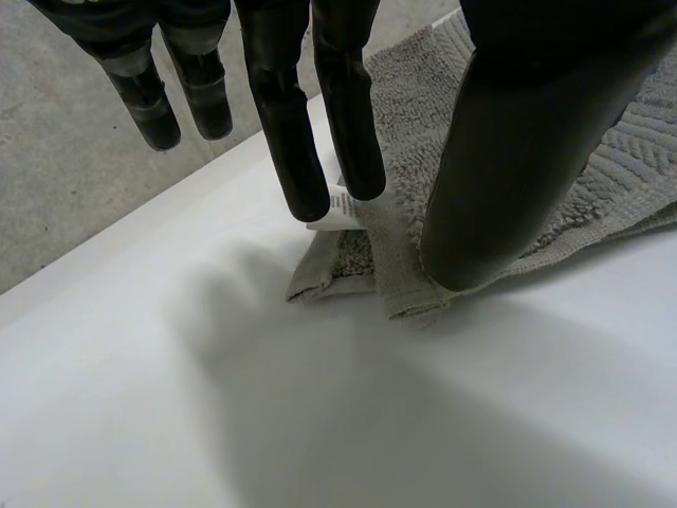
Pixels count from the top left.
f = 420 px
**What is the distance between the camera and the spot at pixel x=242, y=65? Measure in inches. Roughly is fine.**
21

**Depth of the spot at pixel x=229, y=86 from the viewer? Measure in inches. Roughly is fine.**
21

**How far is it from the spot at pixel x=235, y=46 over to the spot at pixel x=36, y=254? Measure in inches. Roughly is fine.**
13

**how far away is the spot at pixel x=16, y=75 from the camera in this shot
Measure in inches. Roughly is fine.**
16

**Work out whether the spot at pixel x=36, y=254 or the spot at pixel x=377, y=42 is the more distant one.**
spot at pixel x=377, y=42

